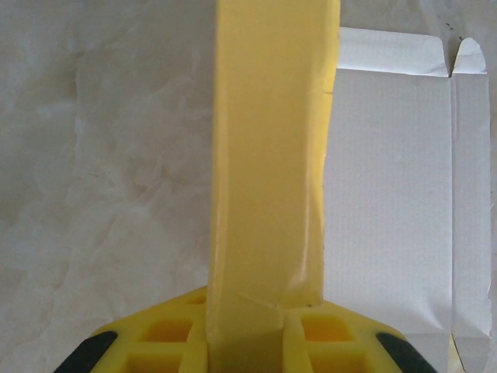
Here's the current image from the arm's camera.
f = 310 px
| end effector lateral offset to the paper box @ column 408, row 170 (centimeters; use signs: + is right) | 11.9 |
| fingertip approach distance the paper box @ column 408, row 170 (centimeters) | 13.7 |
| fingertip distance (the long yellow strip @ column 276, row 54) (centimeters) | 7.0 |
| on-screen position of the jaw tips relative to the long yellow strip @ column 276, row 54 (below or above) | below |
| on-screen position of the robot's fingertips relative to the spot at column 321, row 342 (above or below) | above |
